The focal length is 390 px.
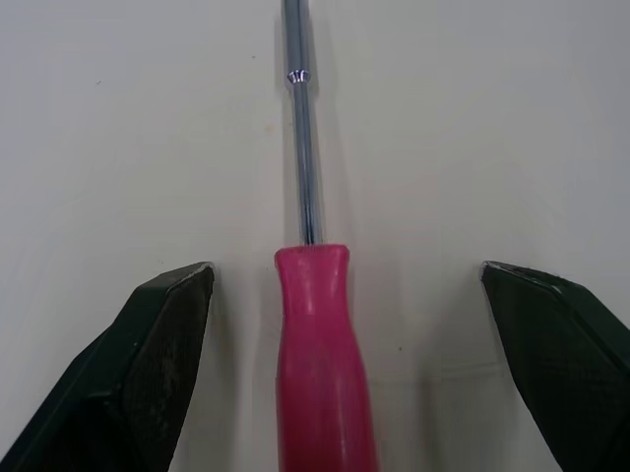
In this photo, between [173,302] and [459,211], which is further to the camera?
[459,211]

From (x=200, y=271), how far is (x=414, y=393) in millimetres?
62

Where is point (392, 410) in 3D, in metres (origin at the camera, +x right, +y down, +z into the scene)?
(0.019, 0.044, 0.098)

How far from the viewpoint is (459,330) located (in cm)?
10.3

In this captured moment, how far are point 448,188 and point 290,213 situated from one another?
4.7 cm

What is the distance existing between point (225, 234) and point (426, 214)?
0.058 metres

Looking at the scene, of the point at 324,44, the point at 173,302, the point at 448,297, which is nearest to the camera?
the point at 173,302

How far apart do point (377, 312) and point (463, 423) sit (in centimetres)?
3.4

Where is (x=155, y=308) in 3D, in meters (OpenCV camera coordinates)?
(-0.028, 0.013, 0.069)

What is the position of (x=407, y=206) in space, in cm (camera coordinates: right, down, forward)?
(2.7, -0.9, 11.3)

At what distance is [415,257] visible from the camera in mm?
109

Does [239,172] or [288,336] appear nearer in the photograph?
[288,336]

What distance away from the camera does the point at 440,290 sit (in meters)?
0.106

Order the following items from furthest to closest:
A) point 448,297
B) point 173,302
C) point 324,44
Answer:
point 324,44, point 448,297, point 173,302

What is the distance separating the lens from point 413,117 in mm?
122

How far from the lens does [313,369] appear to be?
0.257 feet

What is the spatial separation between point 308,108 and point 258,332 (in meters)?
0.069

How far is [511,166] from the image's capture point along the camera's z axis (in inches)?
4.57

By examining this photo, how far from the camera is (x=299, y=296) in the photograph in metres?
0.087

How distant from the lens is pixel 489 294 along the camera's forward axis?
3.92 inches

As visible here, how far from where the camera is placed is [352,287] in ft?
0.353
